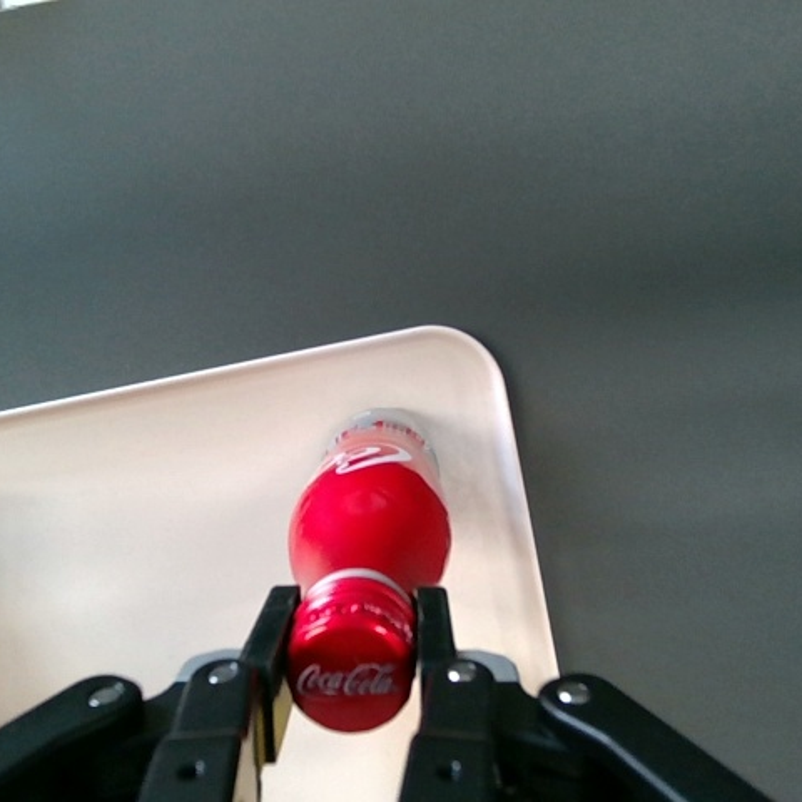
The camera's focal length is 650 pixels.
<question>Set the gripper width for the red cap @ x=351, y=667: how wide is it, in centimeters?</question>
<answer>2.4 centimeters</answer>
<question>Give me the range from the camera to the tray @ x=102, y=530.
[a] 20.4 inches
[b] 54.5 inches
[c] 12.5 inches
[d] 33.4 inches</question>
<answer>c</answer>
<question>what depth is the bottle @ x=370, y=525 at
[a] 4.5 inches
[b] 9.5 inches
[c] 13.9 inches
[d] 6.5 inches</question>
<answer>d</answer>
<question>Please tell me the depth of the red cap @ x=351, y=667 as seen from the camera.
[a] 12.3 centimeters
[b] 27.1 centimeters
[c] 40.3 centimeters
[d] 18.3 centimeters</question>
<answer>a</answer>
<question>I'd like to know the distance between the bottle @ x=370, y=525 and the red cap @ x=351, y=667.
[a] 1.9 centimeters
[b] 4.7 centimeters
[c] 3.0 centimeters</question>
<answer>b</answer>
